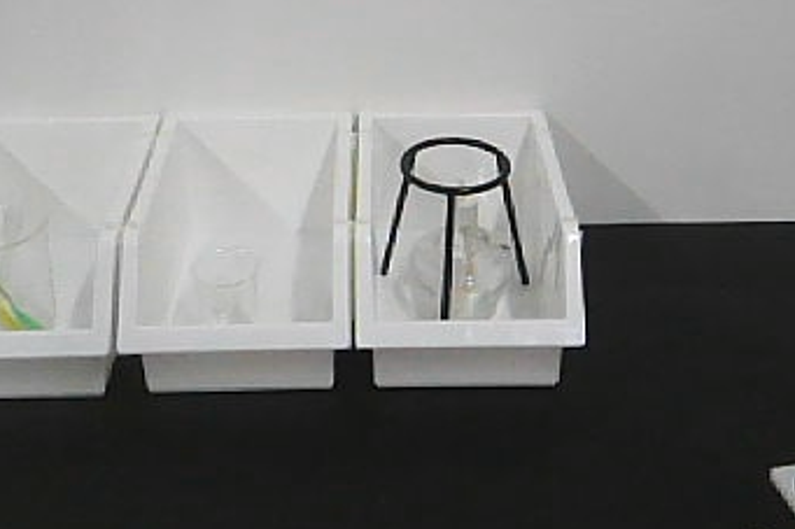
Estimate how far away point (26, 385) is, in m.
0.792
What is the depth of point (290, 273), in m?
0.933
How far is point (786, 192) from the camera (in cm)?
99.8
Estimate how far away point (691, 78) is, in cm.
93.9
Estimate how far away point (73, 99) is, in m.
0.935
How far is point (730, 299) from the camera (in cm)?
90.3
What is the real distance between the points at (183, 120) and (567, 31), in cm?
32.1
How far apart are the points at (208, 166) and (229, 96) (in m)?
0.062
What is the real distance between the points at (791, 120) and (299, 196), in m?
0.420
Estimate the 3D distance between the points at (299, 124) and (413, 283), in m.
0.160
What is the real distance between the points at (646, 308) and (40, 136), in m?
0.505
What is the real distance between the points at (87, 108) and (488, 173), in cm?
33.3
